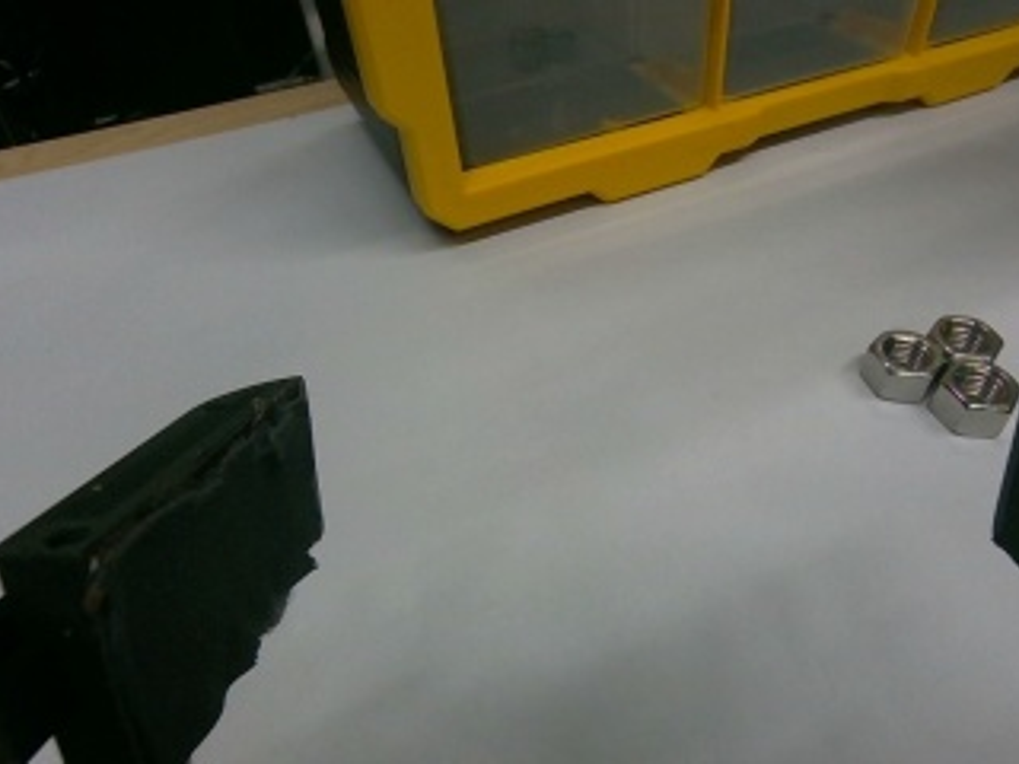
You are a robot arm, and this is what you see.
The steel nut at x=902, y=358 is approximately 2 centimeters in width.
